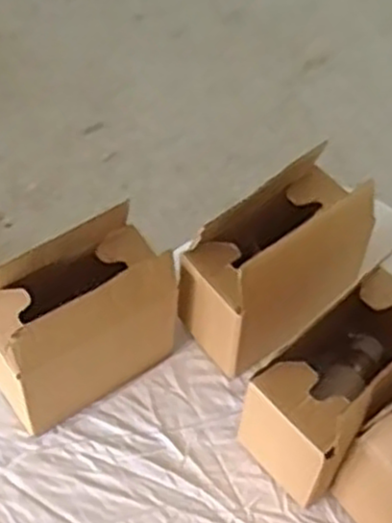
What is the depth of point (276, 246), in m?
0.694
